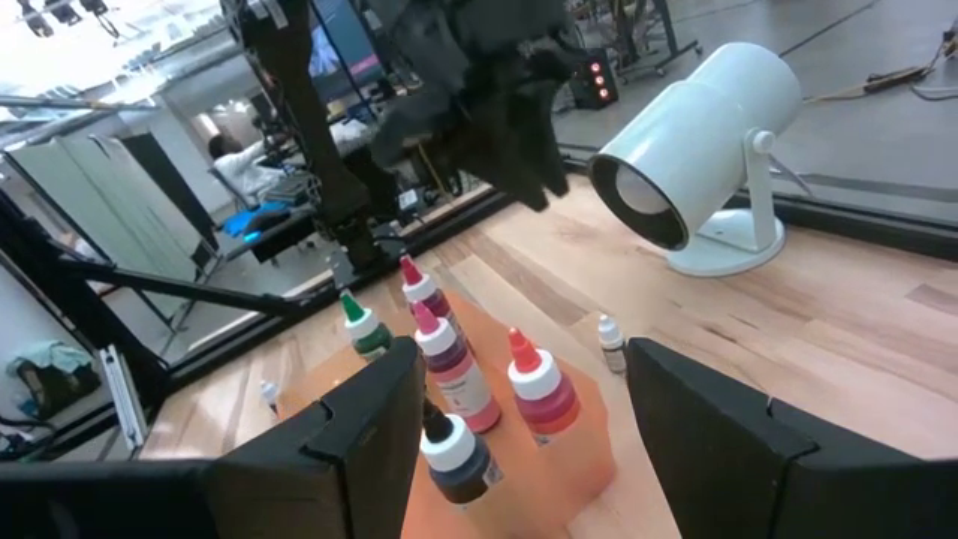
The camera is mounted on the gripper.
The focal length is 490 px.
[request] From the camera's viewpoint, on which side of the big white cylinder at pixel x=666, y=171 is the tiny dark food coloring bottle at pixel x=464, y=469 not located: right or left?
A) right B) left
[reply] A
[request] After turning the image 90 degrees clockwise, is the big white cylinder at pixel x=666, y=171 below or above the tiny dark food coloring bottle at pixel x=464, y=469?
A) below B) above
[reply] A
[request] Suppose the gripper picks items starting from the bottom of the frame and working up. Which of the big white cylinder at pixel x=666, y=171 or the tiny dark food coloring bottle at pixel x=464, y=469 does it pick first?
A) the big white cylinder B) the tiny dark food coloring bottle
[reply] B
